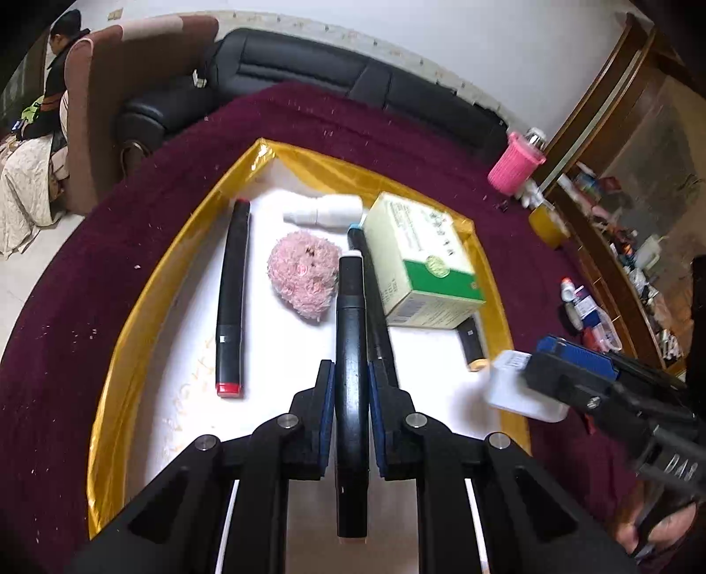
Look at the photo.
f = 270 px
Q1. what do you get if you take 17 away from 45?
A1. you get 28.

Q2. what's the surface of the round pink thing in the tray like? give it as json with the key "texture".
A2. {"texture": "fluffy"}

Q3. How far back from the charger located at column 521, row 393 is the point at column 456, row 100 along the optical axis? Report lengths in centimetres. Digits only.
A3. 104.7

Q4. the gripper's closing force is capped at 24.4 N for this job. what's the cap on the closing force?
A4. the closing force is capped at 24.4 N.

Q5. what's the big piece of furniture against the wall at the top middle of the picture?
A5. it's a black sofa.

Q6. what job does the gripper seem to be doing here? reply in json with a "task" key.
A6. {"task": "picking up or placing a black marker over the tray"}

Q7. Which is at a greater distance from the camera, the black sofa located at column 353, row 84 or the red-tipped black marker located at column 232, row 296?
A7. black sofa

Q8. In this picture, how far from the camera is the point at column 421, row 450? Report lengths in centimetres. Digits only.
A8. 6.7

